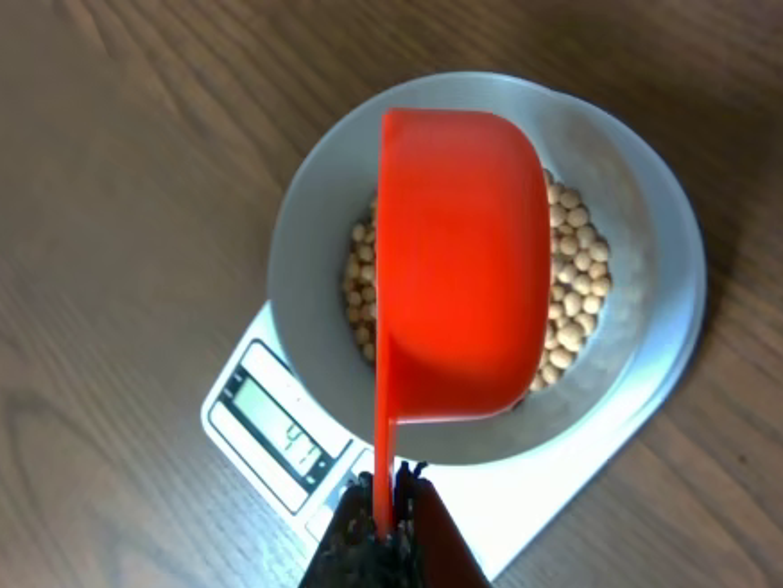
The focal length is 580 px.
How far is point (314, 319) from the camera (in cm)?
20.8
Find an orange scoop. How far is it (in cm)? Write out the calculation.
Pixel: (463, 207)
Edge pixels: (379, 323), (544, 325)
Span in the image = √((544 - 379)² + (325 - 323)²) = 165 px
True span ≈ 2.8 cm
Distance = focal length · true span / span in the image = 580 · 2.8 / 165 = 9.8 cm
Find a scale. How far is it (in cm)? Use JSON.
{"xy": [289, 447], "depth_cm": 27.1}
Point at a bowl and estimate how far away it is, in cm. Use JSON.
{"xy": [599, 158], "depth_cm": 16.5}
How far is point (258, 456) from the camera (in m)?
0.278
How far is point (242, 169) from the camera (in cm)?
30.4
